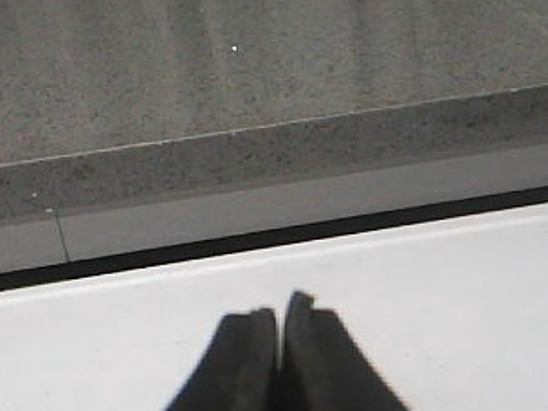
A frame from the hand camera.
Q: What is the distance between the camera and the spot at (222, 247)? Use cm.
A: 62.5
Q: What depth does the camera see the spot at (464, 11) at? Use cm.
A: 73.2
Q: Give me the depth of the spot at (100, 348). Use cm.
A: 55.0
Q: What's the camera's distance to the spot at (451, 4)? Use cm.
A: 74.9
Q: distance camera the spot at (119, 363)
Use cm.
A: 53.6
